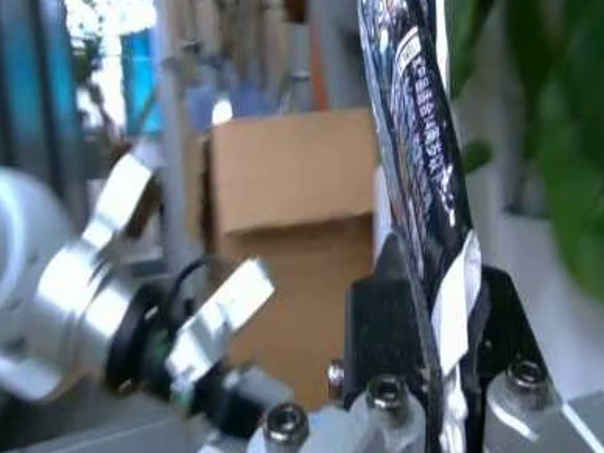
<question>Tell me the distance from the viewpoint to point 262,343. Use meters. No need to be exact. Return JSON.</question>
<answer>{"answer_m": 1.05}</answer>
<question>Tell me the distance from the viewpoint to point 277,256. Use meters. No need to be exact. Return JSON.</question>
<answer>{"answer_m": 1.04}</answer>
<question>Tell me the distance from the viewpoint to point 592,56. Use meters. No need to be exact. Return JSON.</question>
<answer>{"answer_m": 0.43}</answer>
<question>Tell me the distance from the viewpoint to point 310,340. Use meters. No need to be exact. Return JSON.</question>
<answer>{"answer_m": 1.07}</answer>
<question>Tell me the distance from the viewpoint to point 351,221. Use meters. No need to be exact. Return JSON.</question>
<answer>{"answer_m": 1.06}</answer>
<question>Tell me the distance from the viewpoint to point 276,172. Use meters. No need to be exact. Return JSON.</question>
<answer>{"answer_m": 1.00}</answer>
